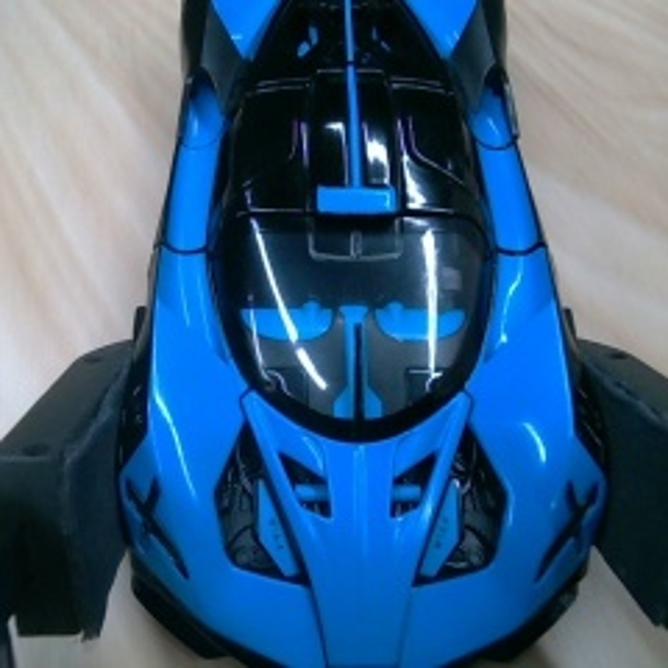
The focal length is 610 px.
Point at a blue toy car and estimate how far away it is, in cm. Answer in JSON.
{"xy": [363, 482], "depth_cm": 6.7}
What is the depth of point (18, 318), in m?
0.12
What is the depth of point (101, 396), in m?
0.08
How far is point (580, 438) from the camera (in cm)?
7.2
